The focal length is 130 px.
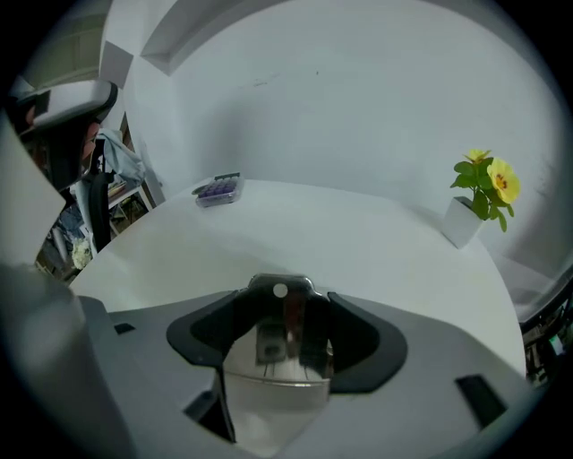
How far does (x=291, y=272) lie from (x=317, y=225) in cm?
8.8

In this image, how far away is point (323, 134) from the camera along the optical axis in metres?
0.316

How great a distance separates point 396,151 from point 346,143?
12.8cm

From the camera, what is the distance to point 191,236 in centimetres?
18.5

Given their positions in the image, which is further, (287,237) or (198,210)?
(198,210)

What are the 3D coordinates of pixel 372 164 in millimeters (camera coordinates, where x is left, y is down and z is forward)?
(-225, -165, 303)

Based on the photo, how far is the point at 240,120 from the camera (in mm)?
379

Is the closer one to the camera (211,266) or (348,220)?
(211,266)

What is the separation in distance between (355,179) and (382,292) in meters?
0.327

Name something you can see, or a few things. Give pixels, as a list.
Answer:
- plain white wall (358, 108)

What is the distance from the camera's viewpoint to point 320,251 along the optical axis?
156 mm

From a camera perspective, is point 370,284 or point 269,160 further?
point 269,160

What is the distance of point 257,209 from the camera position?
23.9cm

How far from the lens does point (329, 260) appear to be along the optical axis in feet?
0.474

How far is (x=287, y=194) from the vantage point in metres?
0.285

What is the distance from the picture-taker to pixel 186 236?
186 millimetres

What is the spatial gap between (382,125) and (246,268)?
1.346ft

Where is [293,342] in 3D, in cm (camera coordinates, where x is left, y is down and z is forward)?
(-0.4, 8.7, 8.3)
